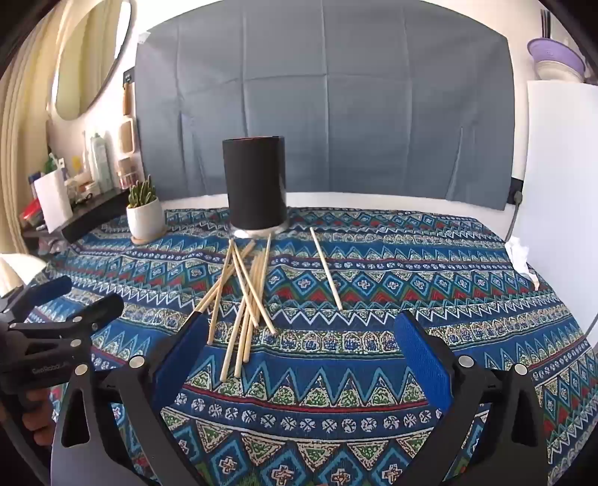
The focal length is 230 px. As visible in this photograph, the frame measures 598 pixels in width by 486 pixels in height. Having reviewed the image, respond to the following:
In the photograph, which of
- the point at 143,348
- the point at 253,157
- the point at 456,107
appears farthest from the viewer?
the point at 456,107

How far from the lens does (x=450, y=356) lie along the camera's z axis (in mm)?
61

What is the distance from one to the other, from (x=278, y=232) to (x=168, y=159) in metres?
0.461

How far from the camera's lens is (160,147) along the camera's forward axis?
21.85 inches

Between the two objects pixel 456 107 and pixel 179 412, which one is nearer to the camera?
pixel 179 412

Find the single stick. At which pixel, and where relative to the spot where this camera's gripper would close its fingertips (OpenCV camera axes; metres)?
(326,267), offset (0.035, -0.012, 0.164)

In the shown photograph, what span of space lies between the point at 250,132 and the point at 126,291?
45.8 centimetres

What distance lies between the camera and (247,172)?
33.9 cm

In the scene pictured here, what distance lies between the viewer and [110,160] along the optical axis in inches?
22.49

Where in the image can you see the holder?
[256, 183]

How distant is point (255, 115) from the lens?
497 millimetres

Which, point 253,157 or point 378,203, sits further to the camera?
point 378,203

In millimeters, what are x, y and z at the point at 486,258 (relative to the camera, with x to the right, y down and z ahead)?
(327, 17, 301)

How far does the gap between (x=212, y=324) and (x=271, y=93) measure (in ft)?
1.708

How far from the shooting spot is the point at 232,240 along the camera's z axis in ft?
1.170

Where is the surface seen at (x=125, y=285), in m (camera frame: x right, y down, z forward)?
(-0.251, 0.052, 0.262)

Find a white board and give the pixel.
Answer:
(561, 180)

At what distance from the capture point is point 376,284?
0.874ft

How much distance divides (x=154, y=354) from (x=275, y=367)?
0.427ft

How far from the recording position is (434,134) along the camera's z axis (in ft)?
1.517
